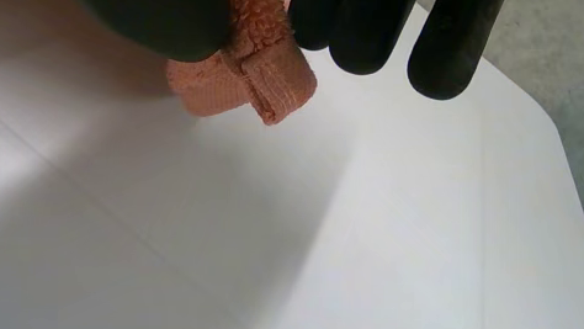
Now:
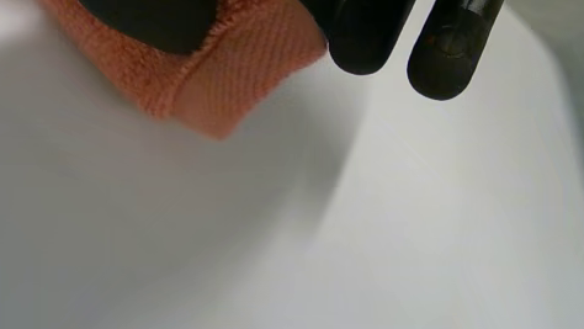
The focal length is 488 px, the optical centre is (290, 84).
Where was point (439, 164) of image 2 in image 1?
[451, 241]
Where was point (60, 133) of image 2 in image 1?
[178, 254]
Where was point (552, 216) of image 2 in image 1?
[556, 277]
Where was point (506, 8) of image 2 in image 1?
[501, 75]
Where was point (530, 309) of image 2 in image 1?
out of view
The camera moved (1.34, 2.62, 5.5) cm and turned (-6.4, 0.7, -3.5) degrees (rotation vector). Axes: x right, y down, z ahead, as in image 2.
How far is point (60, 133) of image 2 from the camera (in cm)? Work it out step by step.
In image 1: (178, 254)
Lens distortion: small
Without the rotation = (178, 254) rotated by (6.4, -0.7, 3.5) degrees = (167, 188)
Disparity in x = 167 − 60 = 107 px
Pixels from centre = 167 − 290 = -123 px
Depth = (focal length × move right − pixels from centre × move ahead) / disparity = (488 × 1.34 − (-123) × 5.5) / 107 = (653.92 − (-676.5)) / 107 = 1330.42 / 107 = 12.4 cm
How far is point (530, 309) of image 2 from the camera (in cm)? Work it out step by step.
In image 1: out of view, so can't triangulate
Depth ≈ 21.9 cm
